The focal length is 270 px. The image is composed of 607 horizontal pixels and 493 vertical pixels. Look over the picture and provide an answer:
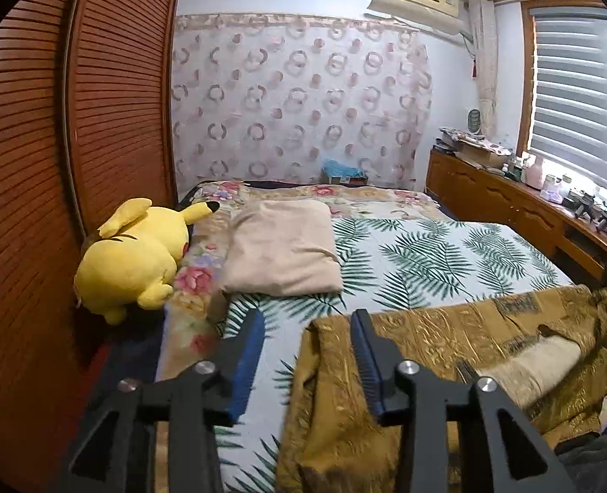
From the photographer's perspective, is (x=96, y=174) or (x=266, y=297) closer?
(x=266, y=297)

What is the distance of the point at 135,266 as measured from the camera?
1.568 feet

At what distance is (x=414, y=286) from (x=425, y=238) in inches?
6.77

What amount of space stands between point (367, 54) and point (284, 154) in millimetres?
1126

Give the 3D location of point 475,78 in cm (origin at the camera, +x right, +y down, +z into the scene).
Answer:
(161.0, -158.4, 175.6)

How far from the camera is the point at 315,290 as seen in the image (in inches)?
12.97

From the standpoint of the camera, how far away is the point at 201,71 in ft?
5.425

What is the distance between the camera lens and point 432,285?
357 millimetres

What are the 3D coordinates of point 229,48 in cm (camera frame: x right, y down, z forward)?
(-58.0, -153.9, 159.9)

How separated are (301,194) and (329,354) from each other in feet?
4.217

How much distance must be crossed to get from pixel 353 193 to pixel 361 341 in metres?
1.478

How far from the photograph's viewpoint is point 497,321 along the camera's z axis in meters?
0.267

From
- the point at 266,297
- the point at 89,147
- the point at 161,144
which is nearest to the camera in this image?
the point at 266,297

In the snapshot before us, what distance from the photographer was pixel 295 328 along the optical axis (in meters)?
0.283

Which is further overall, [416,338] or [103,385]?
[103,385]

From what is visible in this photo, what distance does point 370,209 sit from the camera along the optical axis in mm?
1353

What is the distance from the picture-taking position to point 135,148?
802mm

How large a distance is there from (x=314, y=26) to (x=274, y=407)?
2.338 metres

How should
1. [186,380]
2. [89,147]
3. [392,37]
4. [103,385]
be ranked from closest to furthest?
[186,380], [103,385], [89,147], [392,37]

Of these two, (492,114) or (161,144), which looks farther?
(492,114)

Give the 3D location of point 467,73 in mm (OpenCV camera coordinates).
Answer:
(1574, -1683, 1826)

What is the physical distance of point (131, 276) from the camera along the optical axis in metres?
0.465

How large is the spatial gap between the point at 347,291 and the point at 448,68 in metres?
2.602
